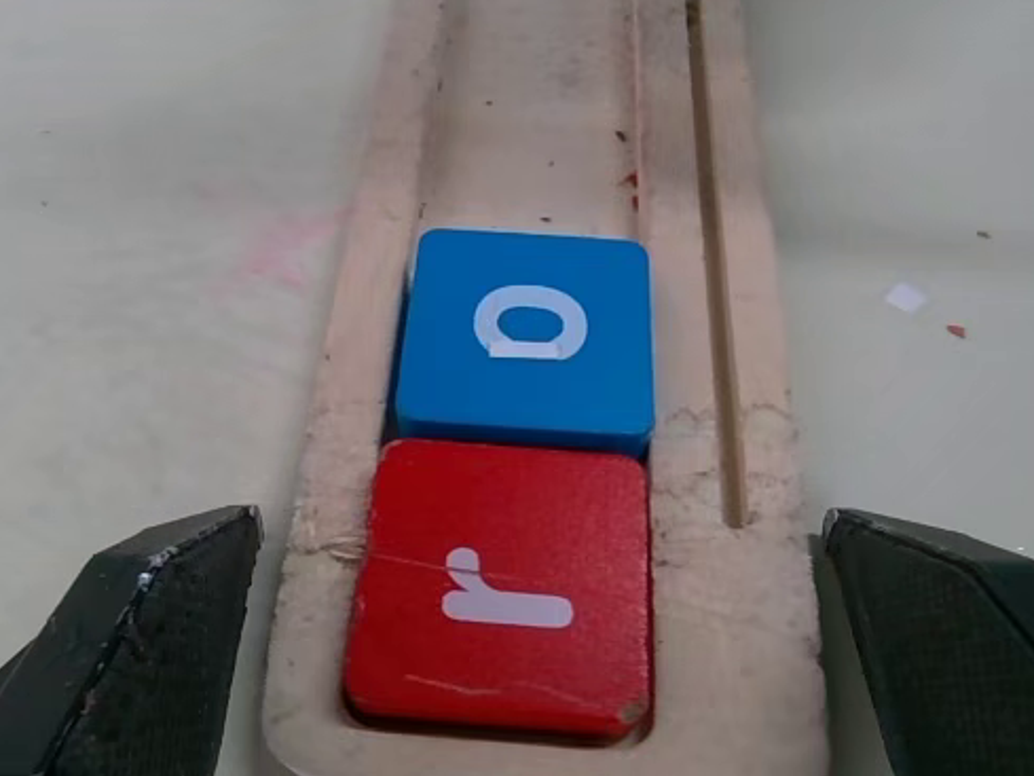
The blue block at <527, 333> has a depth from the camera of 103 millimetres.
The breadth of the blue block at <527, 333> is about 31 millimetres.
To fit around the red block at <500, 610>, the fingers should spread 31 millimetres.
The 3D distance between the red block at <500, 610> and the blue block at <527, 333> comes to 36 millimetres.
